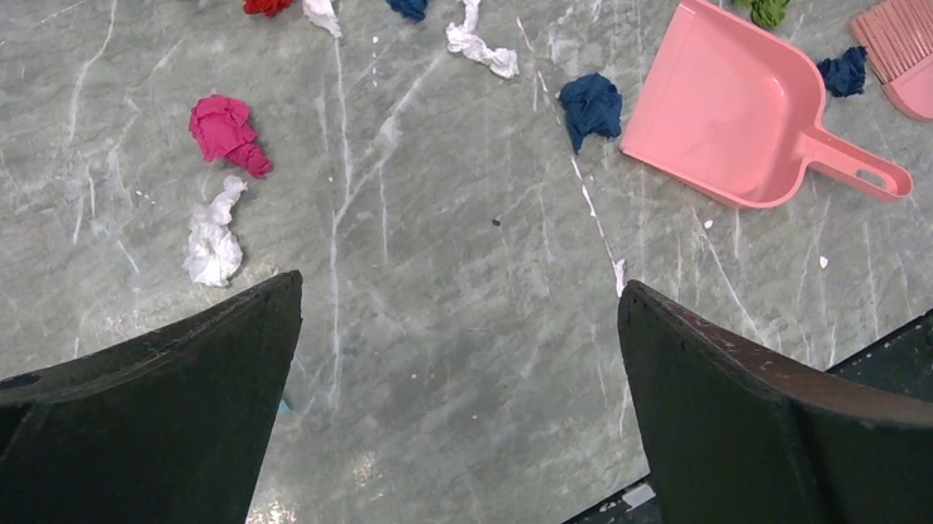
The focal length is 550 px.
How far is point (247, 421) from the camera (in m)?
0.118
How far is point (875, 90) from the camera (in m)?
0.464
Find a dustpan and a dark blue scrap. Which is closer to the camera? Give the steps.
Dustpan: at (725, 126), depth: about 41.0 cm
Dark blue scrap: at (591, 100), depth: about 36.7 cm
Compare the depths: 36.7 < 41.0
Answer: dark blue scrap
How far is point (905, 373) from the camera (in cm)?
42.1
